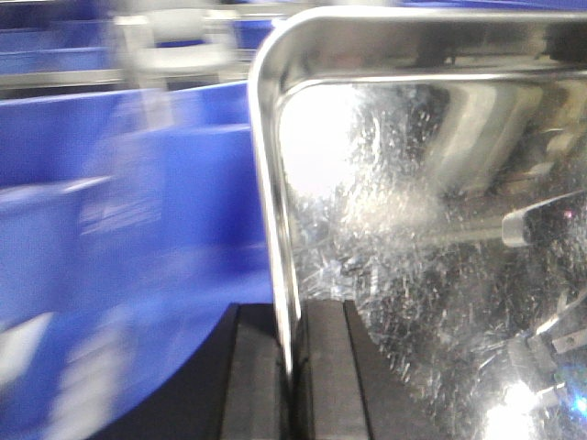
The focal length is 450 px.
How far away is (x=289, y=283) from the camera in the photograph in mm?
122

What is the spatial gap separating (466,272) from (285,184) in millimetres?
79

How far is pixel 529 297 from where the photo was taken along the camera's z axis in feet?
0.608

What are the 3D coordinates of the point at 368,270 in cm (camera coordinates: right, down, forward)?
(3.1, 2.6, 16.6)

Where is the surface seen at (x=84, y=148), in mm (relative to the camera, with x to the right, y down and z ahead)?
(-333, -85, 769)

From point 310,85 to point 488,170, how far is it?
90 mm

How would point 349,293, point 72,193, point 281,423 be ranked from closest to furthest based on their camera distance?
point 281,423 → point 349,293 → point 72,193

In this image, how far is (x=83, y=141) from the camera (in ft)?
2.520

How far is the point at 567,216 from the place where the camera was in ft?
0.688

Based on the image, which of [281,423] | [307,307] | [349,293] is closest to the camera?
[281,423]

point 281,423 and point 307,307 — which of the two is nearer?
point 281,423

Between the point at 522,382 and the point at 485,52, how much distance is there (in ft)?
0.465

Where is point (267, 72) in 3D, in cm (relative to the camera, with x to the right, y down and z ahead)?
(-0.6, -4.9, 17.6)

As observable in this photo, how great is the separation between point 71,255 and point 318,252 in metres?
0.500

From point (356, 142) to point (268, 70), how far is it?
4.6cm

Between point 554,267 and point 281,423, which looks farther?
point 554,267

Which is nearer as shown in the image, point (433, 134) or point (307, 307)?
point (307, 307)

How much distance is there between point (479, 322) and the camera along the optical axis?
172 mm

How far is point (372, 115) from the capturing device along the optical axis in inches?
7.53

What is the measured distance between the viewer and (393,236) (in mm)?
177

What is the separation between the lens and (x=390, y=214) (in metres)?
0.181

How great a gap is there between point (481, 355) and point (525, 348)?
22 mm

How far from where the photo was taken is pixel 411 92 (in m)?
0.200
